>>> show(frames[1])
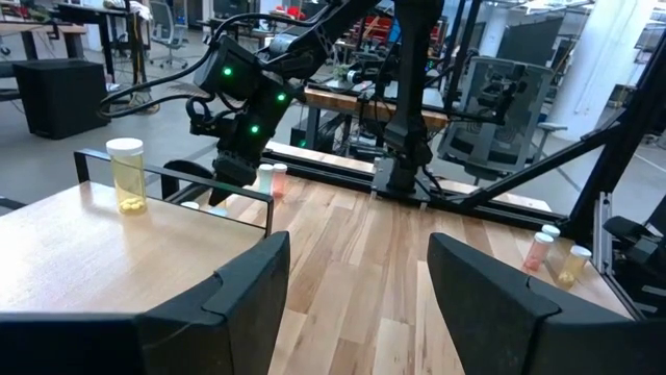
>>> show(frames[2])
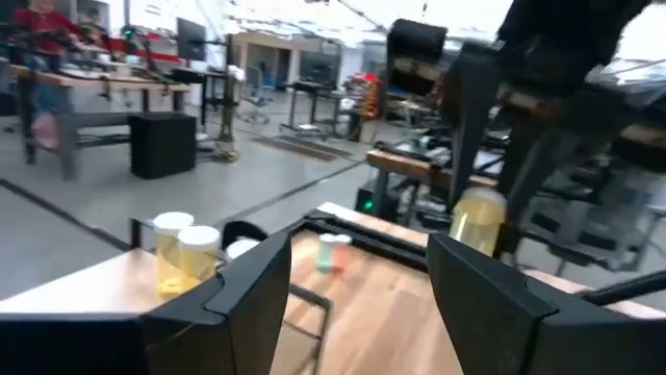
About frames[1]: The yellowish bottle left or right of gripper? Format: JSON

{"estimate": "left"}

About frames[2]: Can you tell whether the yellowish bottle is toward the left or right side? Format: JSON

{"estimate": "right"}

